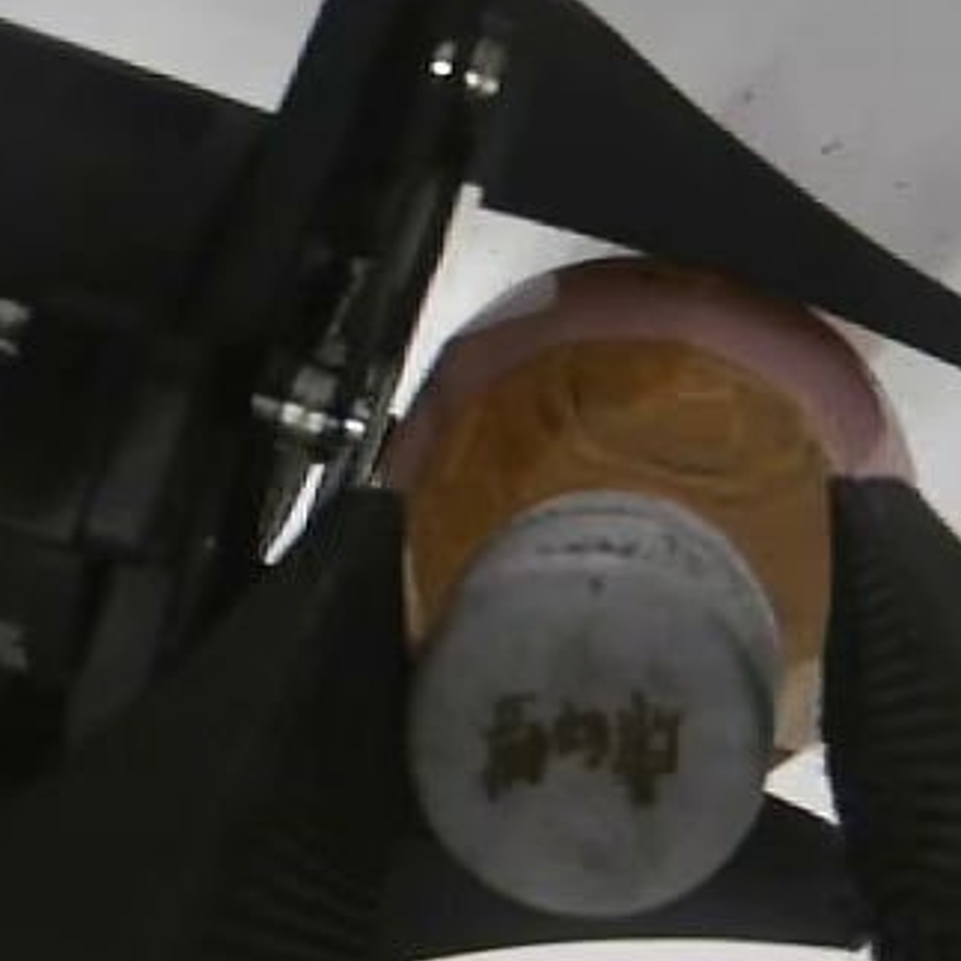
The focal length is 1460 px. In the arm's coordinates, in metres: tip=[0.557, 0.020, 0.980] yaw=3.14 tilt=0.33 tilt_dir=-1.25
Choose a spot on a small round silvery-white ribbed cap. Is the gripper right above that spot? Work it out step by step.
Small round silvery-white ribbed cap: at (602, 664)
Spot straight below the gripper: (623, 596)
Error right in the image ≈ 0.000 m
Error up in the image ≈ -0.001 m
Image right, in the arm's axes = (cos(yaw), sin(yaw)) = (cos(3.14), sin(3.14)) = (-1.000, 0.002)
Image up, in the arm's axes = (-sin(yaw), cos(yaw)) = (-0.002, -1.000)
Move = error right * image right + error up * image up = 0.000 * (-1.000, 0.002) + (-0.001) * (-0.002, -1.000) = (0.000, 0.001) m
Goal = tip + move = (0.557, 0.020) + (0.000, 0.001) = (0.557, 0.021) m
Length of the move = sqrt(0.000^2 + 0.001^2) = 0.001 m
Lined up (within 0.02 m)? 0.001 < 0.02, so yes
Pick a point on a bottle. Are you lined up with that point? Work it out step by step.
Bottle: at (614, 456)
Spot straight below the gripper: (623, 596)
Error right in the image ≈ -0.003 m
Error up in the image ≈ 0.007 m
Image right, in the arm's axes = (cos(yaw), sin(yaw)) = (cos(3.14), sin(3.14)) = (-1.000, 0.002)
Image up, in the arm's axes = (-sin(yaw), cos(yaw)) = (-0.002, -1.000)
Move = error right * image right + error up * image up = -0.003 * (-1.000, 0.002) + 0.007 * (-0.002, -1.000) = (0.003, -0.007) m
Goal = tip + move = (0.557, 0.020) + (0.003, -0.007) = (0.560, 0.013) m
Length of the move = sqrt(0.003^2 + (-0.007)^2) = 0.008 m
Lined up (within 0.02 m)? 0.008 < 0.02, so yes
